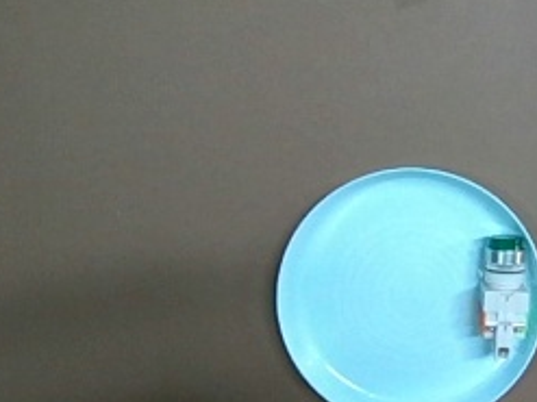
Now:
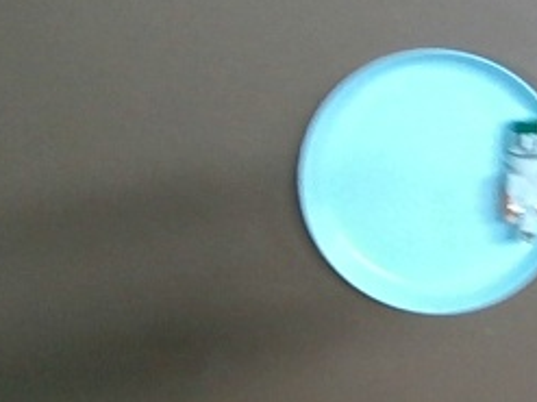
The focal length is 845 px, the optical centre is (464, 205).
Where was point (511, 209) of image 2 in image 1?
[487, 324]
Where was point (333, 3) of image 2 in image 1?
[313, 122]
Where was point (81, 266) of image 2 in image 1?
[53, 380]
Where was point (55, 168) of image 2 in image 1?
[32, 282]
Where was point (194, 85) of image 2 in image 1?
[174, 201]
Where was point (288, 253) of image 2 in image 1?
[263, 367]
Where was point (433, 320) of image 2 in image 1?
out of view
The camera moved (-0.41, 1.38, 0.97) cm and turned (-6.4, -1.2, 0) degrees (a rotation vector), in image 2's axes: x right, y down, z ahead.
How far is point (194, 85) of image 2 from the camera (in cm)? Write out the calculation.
In image 1: (174, 201)
Lens distortion: small
With the camera's turn undone = (174, 201) rotated by (6.4, 1.2, 0) degrees = (192, 107)
Disparity in y = 107 - 85 = 22 px
Pixels from centre = 107 - 205 = -98 px
Depth = (focal length * move down - pixels from centre * move ahead) / disparity = (845 * 1.38 - (-98) * 0.97) / 22 = (1166.1 - (-95.06)) / 22 = 1261.16 / 22 = 57.3 cm
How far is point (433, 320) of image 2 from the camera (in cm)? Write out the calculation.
In image 1: out of view, so can't triangulate
Estimated depth ~ 61.4 cm
